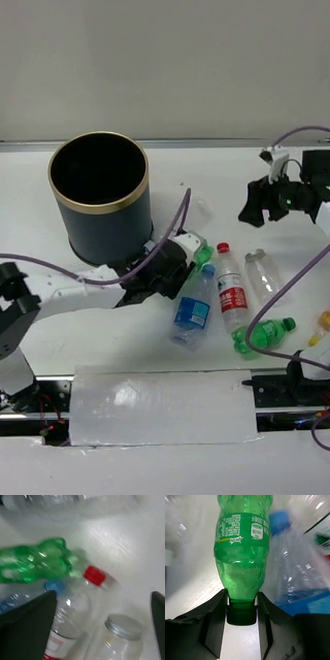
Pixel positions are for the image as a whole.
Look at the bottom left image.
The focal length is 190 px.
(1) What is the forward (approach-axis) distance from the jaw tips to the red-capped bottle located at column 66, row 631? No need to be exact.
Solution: about 4cm
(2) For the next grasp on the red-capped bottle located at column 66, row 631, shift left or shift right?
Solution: left
